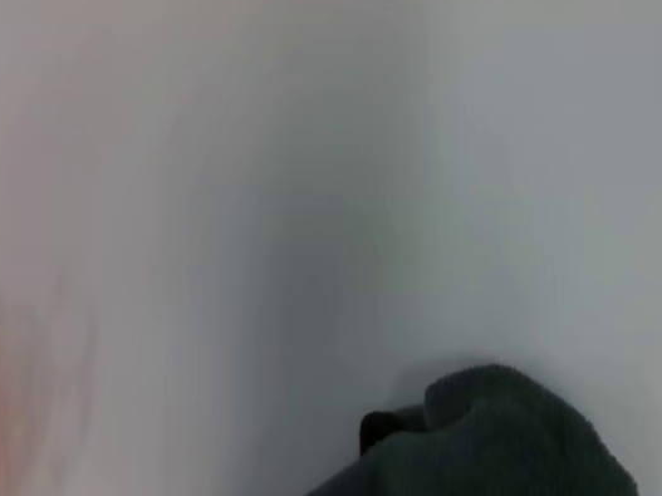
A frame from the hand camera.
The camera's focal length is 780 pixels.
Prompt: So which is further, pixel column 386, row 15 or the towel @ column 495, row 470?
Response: pixel column 386, row 15

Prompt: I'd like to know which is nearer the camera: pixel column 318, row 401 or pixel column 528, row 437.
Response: pixel column 528, row 437

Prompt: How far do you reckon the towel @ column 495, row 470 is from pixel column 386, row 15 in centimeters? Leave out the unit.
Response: 19.0

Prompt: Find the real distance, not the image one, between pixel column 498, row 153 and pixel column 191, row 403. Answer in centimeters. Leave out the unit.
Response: 16.2

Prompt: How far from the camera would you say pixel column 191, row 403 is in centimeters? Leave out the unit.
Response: 31.7

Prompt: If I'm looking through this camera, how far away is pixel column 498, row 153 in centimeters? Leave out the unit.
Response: 32.2

